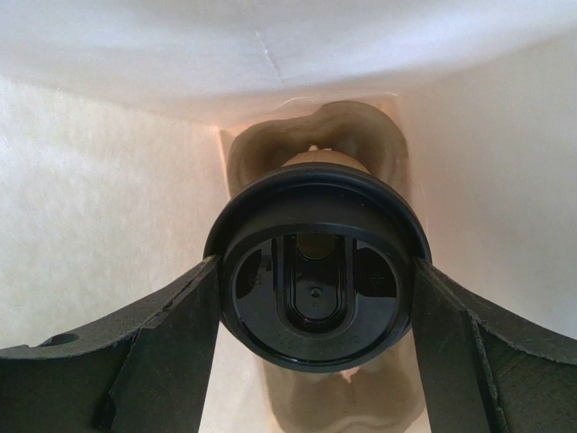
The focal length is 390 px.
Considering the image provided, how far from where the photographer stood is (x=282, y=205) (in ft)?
0.435

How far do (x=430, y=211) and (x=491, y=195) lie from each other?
0.132ft

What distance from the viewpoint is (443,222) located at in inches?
9.98

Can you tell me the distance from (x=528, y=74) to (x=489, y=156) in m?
0.049

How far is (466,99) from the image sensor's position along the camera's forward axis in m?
0.229

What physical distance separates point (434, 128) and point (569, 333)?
151mm

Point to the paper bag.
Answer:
(65, 225)

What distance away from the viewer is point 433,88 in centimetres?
24.0

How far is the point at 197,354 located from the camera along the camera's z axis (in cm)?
11.5

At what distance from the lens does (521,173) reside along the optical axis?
0.721 ft

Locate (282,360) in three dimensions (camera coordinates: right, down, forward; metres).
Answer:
(-0.002, 0.054, 0.145)

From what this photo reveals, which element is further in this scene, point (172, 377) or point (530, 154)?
point (530, 154)

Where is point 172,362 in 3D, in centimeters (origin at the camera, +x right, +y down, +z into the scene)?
(-2.8, 3.6, 9.7)

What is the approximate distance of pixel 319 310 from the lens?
0.460 ft

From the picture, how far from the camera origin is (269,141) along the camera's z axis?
24.0 centimetres

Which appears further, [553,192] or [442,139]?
[442,139]

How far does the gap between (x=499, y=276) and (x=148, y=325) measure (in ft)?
0.744
